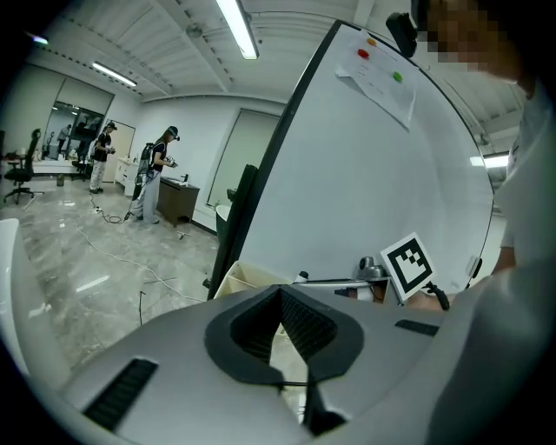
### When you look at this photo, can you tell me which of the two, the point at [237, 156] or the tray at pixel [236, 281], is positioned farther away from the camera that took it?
The point at [237, 156]

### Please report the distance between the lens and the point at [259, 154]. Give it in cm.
About 219.7 cm

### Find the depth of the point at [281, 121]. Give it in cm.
About 19.2 cm

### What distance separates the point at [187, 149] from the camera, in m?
About 2.303 m

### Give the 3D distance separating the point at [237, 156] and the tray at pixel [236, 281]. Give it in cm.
About 251.2 cm

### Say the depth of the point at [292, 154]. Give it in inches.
About 8.0 in

